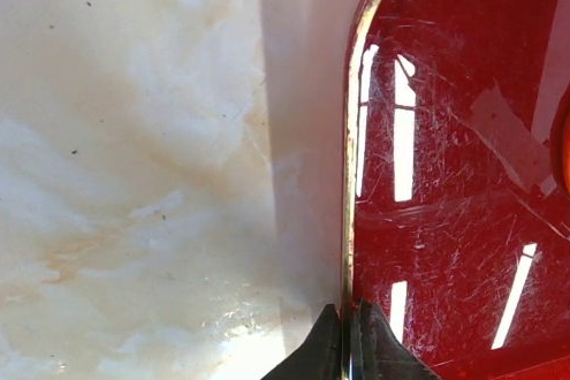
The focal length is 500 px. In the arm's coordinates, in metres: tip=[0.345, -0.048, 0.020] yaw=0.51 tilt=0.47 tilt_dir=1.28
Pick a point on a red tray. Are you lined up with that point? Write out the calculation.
Red tray: at (513, 281)
Where the gripper would land: (347, 304)
Offset right in the picture: about 0.061 m
Offset up in the picture: about -0.006 m (measured parallel to the ground, though from here the point appears above the landing spot)
Picture right, in the arm's axes = (cos(yaw), sin(yaw)) = (cos(0.51), sin(0.51)) = (0.873, 0.488)
Picture up, in the arm's axes = (-sin(yaw), cos(yaw)) = (-0.488, 0.873)
Move = offset right * picture right + offset up * picture up = 0.061 * (0.873, 0.488) + (-0.006) * (-0.488, 0.873) = (0.056, 0.025) m
New position = tip + move = (0.345, -0.048) + (0.056, 0.025) = (0.401, -0.023) m
Length of the move = sqrt(0.056^2 + 0.025^2) = 0.061 m
Lined up (within 0.02 m)? 0.061 >= 0.02, so no
